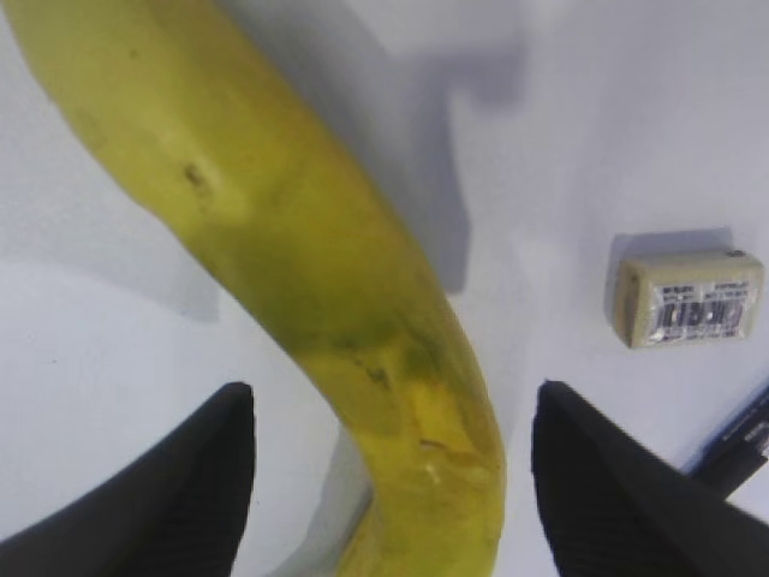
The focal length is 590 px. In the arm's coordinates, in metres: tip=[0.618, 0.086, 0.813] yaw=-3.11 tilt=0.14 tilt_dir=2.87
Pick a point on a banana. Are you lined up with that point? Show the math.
Banana: at (161, 87)
Spot straight below the gripper: (397, 424)
Offset right in the image ≈ -0.037 m
Offset up in the image ≈ 0.066 m
Image right, in the arm's axes = (cos(yaw), sin(yaw)) = (cos(-3.11), sin(-3.11)) = (-1.000, -0.032)
Image up, in the arm's axes = (-sin(yaw), cos(yaw)) = (0.032, -1.000)
Move = offset right × image right + offset up × image up = -0.037 × (-1.000, -0.032) + 0.066 × (0.032, -1.000) = (0.039, -0.065) m
Goal = tip + move = (0.618, 0.086) + (0.039, -0.065) = (0.657, 0.021) m
Length of the move = √(0.039² + (-0.065)²) = 0.076 m
Lined up (within 0.02 m)? 0.076 ≥ 0.02, so no
